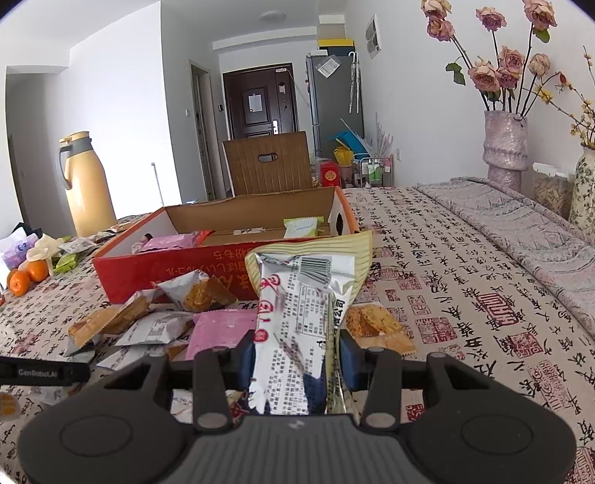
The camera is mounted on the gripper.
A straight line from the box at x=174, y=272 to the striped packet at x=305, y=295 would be 20 cm long.
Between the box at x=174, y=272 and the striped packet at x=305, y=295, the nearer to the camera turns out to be the striped packet.
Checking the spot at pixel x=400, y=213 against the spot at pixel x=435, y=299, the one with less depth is the spot at pixel x=435, y=299.
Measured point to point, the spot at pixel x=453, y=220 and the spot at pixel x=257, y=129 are 458 cm apart.
